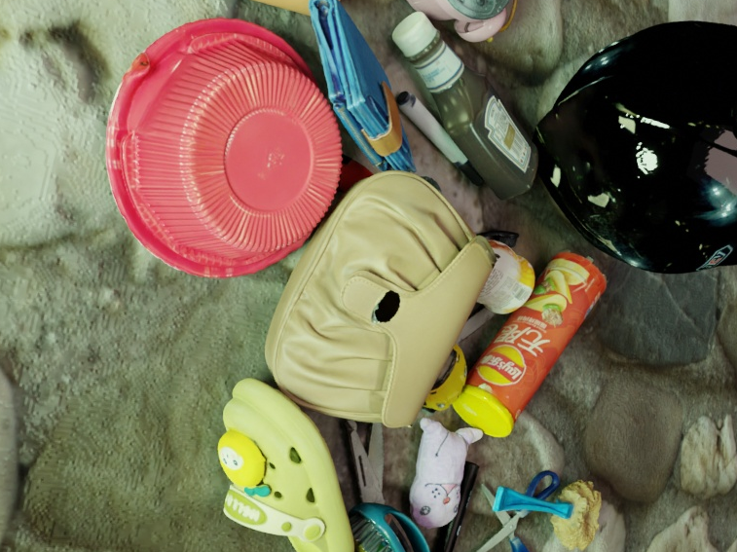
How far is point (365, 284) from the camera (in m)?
0.67
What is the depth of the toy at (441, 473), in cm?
88.2
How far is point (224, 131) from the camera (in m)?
0.62
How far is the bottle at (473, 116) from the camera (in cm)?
84.1
